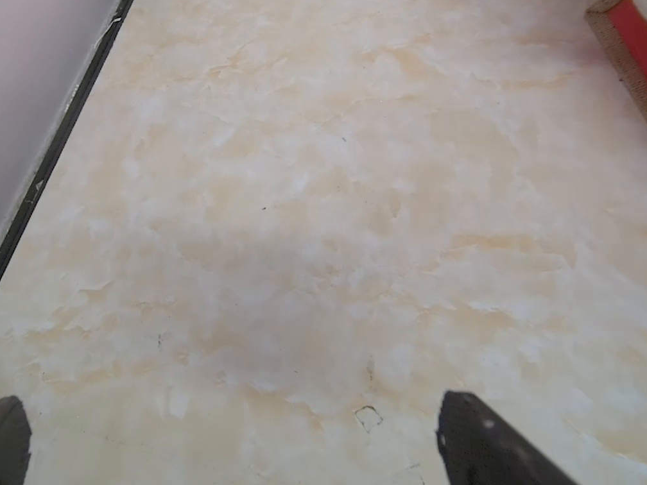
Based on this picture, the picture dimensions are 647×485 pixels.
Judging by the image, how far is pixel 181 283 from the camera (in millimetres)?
301

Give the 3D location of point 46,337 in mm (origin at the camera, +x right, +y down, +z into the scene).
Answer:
(-196, 64, 280)

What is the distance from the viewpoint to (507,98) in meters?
0.375

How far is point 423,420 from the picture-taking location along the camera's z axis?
0.907ft

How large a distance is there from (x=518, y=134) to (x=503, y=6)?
0.471 ft

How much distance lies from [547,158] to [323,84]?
17.7 centimetres

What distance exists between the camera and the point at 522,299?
308 millimetres

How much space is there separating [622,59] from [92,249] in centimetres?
44.0

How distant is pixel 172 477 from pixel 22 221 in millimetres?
245

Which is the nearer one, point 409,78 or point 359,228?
point 359,228

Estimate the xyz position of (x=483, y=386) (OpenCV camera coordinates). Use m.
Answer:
(0.086, 0.075, 0.285)

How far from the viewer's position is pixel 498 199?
0.337m

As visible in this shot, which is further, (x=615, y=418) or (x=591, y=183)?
(x=591, y=183)

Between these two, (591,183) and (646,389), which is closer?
(646,389)

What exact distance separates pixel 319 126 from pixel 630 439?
256 mm

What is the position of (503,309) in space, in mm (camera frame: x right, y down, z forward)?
(105, 36, 305)

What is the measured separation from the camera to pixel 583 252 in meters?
0.322

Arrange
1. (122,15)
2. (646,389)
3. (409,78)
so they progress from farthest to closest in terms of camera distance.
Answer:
1. (122,15)
2. (409,78)
3. (646,389)

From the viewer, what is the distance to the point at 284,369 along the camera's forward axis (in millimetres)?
283

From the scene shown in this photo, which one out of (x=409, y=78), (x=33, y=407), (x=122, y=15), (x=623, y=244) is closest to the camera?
(x=33, y=407)

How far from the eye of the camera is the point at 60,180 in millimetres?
333

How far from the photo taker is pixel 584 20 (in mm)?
413

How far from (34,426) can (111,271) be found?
4.08 inches
